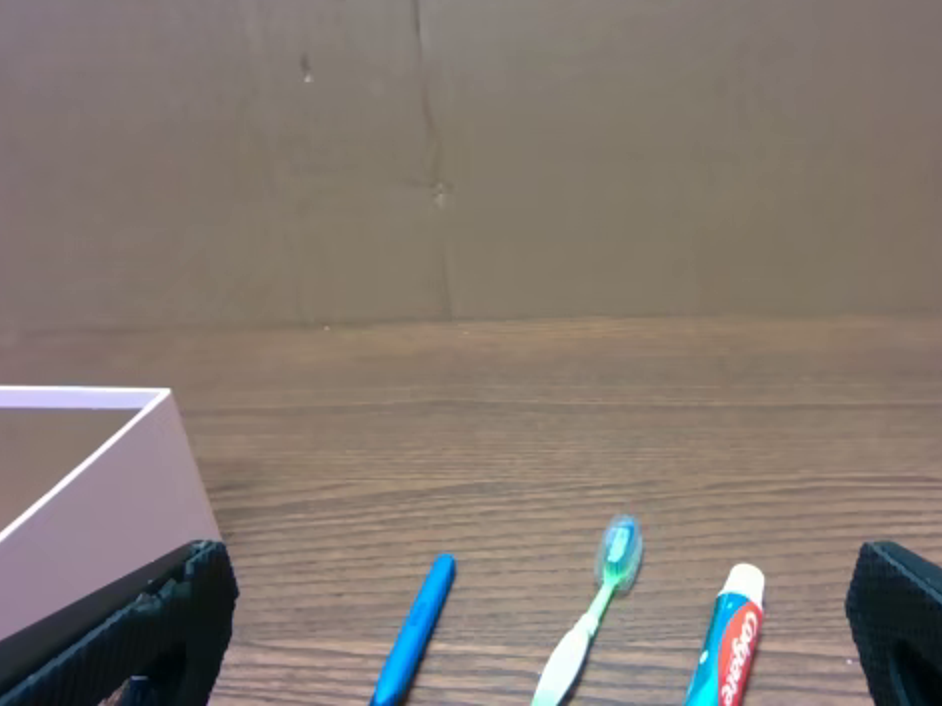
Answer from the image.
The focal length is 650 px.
If I tell you to grab whichever is farther left in the image, which do you take, the green toothbrush at <589, 617> or the blue razor at <415, 627>?
[A] the green toothbrush
[B] the blue razor
B
If the gripper moved right, as seen from its wrist camera, would that carry it toward the blue razor at <415, 627>?
[A] no
[B] yes
A
